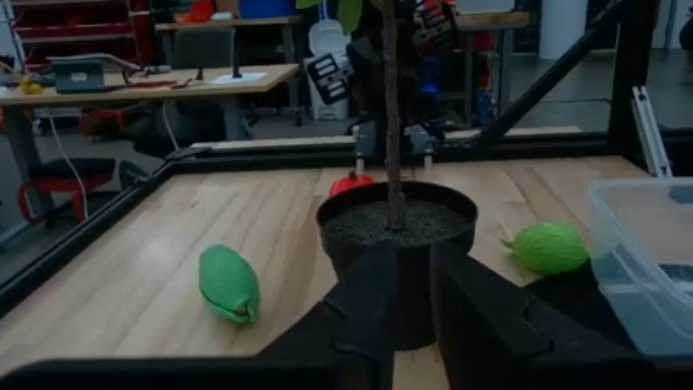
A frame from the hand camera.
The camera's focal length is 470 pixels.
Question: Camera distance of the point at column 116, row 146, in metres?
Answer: approximately 3.61 m

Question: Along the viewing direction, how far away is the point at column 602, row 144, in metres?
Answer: approximately 0.71 m

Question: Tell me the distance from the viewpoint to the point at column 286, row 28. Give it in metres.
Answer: approximately 3.73 m

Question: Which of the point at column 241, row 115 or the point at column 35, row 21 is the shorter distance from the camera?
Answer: the point at column 241, row 115

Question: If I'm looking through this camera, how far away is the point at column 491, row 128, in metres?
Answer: approximately 0.73 m

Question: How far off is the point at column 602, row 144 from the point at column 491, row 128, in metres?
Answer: approximately 0.17 m

